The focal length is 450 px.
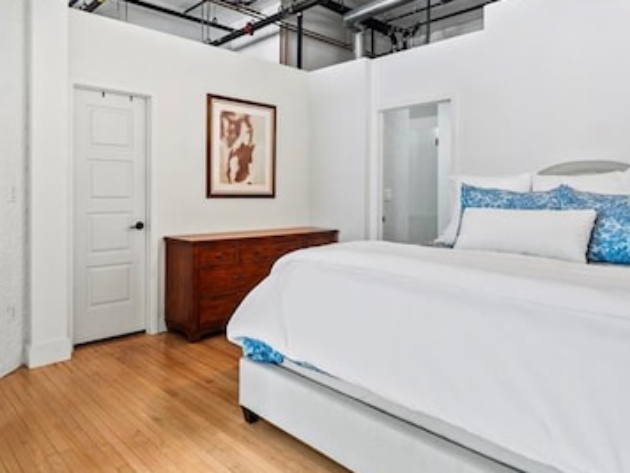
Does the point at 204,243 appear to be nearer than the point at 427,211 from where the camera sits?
Yes

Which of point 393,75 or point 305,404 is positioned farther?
point 393,75

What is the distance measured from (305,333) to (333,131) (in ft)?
10.7

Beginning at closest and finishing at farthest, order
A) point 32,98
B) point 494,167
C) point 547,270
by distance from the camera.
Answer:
point 547,270 < point 32,98 < point 494,167

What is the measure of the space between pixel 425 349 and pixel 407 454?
387 millimetres

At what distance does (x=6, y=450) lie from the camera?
7.50ft

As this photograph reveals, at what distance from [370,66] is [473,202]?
7.43 ft

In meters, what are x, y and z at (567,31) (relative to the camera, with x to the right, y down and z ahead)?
(1.87, -1.53, 3.21)

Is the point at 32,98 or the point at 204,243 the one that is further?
the point at 204,243

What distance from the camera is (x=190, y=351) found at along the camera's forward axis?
143 inches

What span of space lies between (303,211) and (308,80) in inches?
60.5

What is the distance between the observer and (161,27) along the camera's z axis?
5.85 metres

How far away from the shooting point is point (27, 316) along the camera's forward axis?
329 centimetres

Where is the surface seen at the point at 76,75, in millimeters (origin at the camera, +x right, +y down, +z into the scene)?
(-1871, -1277, 3420)

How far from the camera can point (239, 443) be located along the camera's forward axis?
2.33m

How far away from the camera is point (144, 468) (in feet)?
7.04

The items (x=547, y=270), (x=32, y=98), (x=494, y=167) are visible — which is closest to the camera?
(x=547, y=270)

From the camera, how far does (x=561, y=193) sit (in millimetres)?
2702

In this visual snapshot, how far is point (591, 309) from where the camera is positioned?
4.64 feet

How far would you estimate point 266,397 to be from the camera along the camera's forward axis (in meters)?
2.33

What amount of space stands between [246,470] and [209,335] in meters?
1.98

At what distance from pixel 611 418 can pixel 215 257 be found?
3110 mm

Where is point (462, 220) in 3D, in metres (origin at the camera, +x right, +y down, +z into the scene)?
(0.95, -0.12, 2.91)
